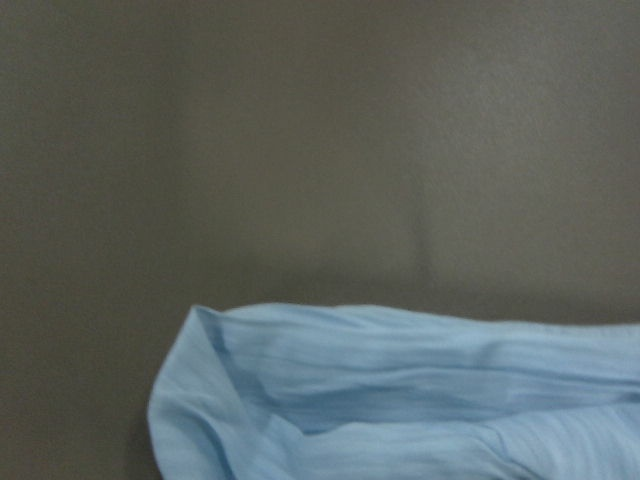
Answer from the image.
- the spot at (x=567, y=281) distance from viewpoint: 0.175 m.
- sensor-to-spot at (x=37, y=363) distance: 0.161 m.
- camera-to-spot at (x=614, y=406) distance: 0.164 m.
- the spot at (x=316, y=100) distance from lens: 0.181 m.
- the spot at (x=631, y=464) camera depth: 0.158 m.
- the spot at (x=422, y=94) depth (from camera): 0.184 m.
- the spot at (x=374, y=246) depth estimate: 0.173 m.
